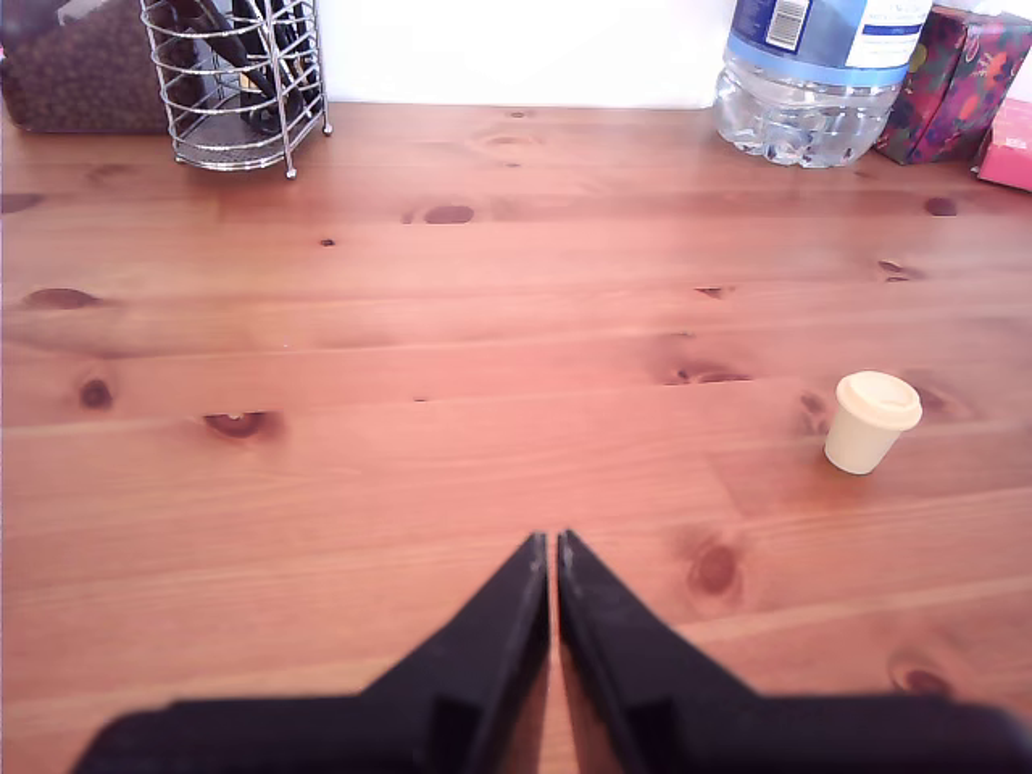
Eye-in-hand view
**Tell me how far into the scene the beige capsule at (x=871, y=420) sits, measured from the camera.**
The beige capsule at (x=871, y=420) has a depth from the camera of 13.0 inches.

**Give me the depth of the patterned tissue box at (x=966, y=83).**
From the lens, the patterned tissue box at (x=966, y=83) is about 24.8 inches away.

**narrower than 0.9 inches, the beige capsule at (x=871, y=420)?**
no

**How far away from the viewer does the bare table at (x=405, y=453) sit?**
From where the picture was taken, the bare table at (x=405, y=453) is about 13.4 inches away.

